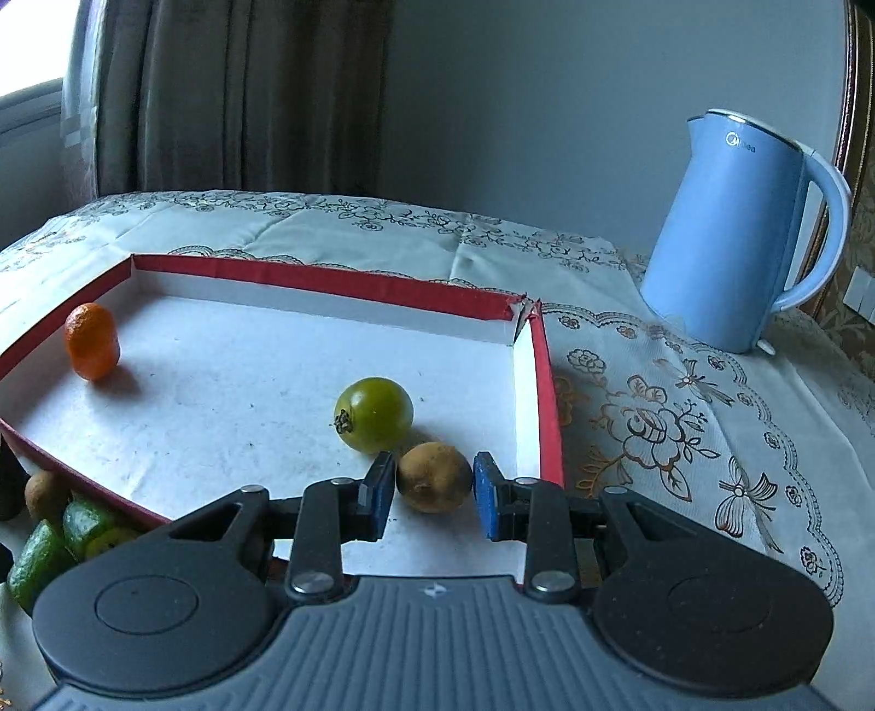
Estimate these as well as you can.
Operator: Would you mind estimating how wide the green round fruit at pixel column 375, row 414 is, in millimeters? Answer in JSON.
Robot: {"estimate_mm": 35}
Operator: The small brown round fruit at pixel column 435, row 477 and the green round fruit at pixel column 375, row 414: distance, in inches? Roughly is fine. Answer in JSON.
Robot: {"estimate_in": 2}
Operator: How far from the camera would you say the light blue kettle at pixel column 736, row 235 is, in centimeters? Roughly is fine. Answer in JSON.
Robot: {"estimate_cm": 29}
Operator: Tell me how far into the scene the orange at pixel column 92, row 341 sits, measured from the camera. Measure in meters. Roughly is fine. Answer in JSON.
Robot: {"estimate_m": 0.17}
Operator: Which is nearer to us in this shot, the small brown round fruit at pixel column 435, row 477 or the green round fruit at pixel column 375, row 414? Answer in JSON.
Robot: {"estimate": "small brown round fruit"}
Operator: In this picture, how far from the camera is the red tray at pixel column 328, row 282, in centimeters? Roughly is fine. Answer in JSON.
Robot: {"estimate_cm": 26}
